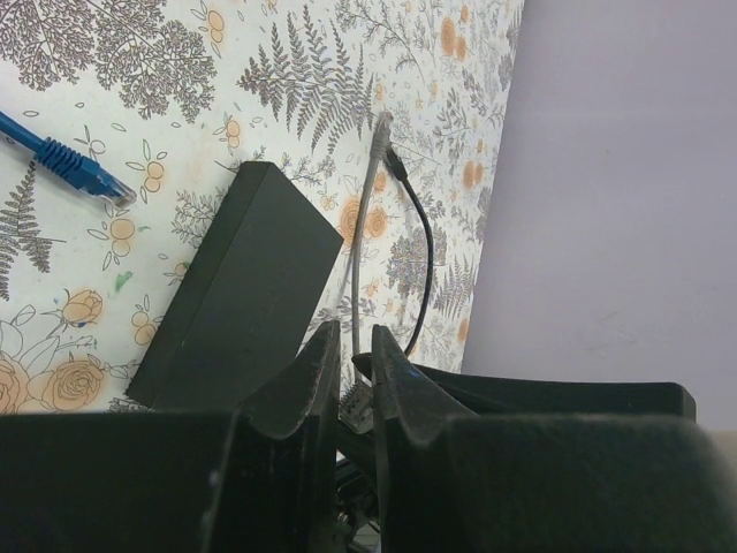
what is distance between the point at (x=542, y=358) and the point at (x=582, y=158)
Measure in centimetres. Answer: 31.6
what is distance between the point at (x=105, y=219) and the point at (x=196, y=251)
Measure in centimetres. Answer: 5.8
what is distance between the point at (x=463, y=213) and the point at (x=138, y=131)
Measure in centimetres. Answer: 47.6
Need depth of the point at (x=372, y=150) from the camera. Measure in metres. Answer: 0.415
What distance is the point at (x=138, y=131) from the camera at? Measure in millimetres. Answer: 232
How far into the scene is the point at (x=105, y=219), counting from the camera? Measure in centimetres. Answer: 22.5
